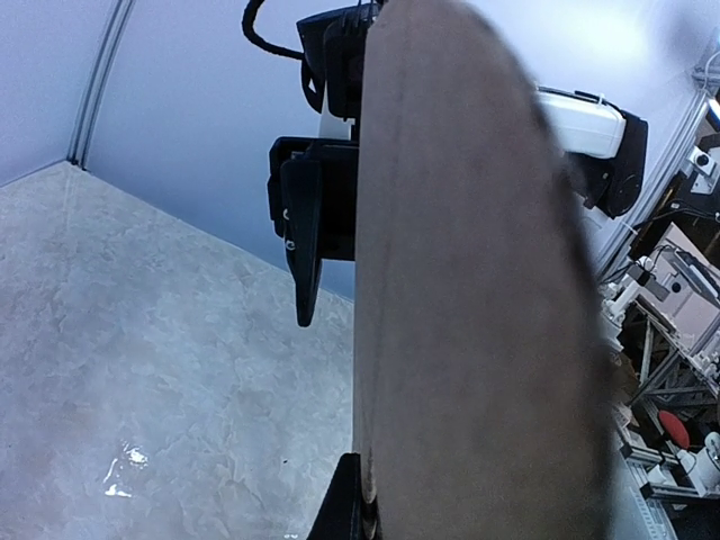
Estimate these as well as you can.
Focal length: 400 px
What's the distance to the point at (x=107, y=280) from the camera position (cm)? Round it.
roughly 41cm
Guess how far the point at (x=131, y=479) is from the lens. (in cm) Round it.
roughly 25cm
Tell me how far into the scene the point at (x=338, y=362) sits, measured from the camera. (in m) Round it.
roughly 0.52m
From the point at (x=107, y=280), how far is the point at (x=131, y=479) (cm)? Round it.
roughly 26cm
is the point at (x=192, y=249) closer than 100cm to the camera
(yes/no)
yes
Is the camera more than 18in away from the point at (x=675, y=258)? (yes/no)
yes
